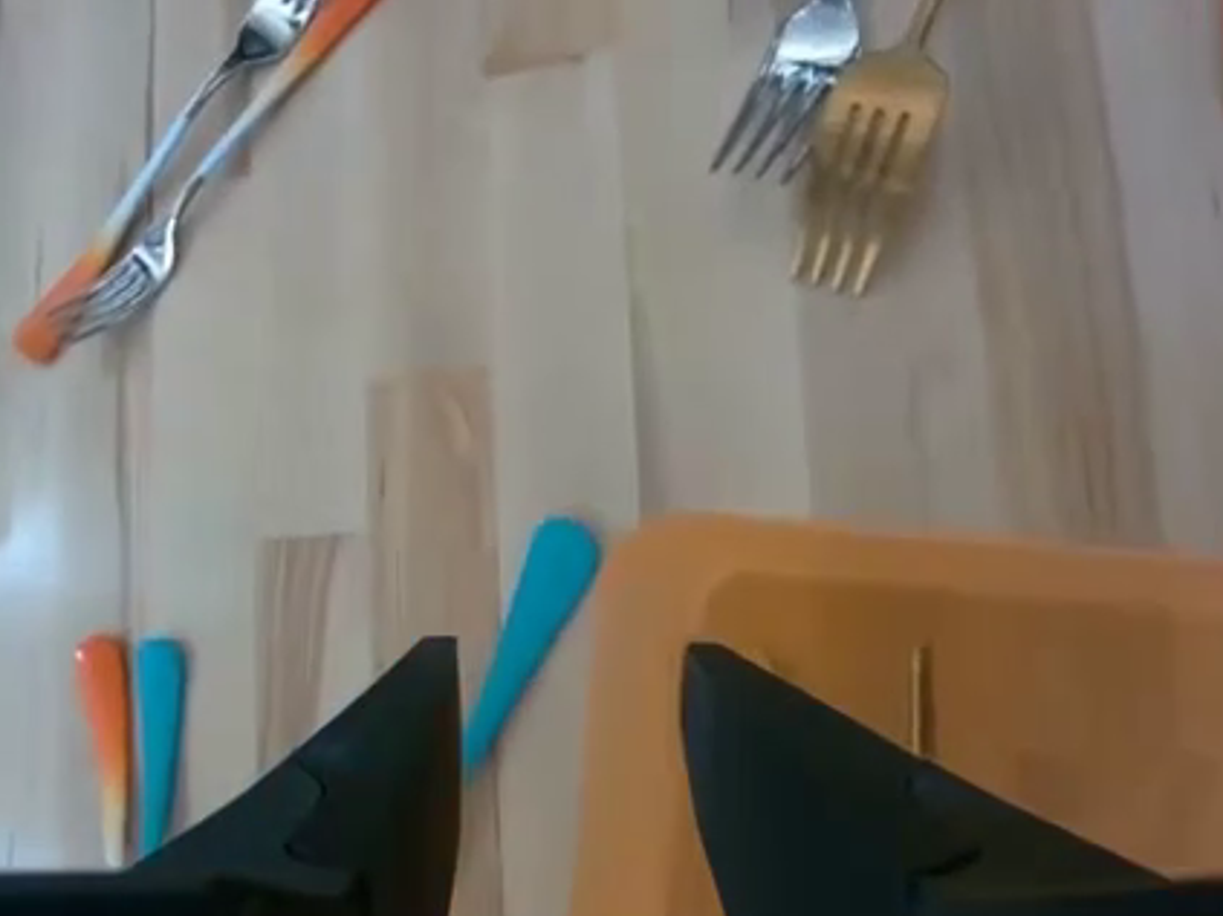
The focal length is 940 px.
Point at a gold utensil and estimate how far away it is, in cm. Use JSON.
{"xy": [880, 117], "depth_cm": 23.2}
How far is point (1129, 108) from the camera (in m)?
0.23
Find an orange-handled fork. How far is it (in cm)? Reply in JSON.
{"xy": [284, 30], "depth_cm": 32.5}
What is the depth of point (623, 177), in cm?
27.4
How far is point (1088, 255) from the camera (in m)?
0.23
